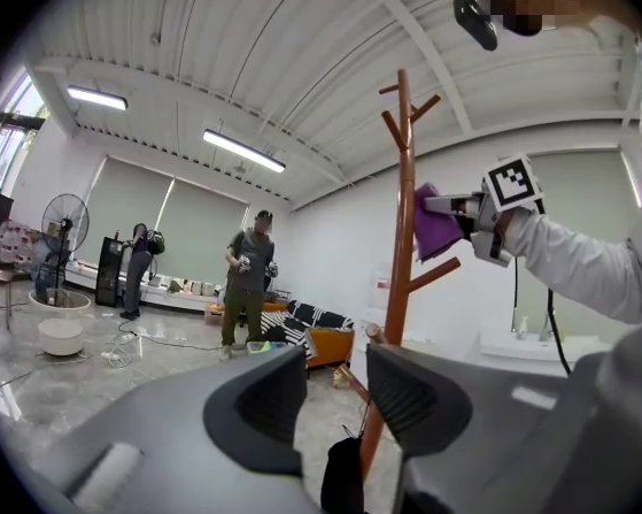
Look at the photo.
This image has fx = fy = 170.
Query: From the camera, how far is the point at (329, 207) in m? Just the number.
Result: 3.00
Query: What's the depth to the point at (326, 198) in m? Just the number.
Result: 3.14
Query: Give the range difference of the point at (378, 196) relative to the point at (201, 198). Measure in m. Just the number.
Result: -0.88
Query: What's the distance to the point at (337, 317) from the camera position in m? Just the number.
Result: 2.17
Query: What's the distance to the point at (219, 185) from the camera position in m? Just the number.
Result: 3.17
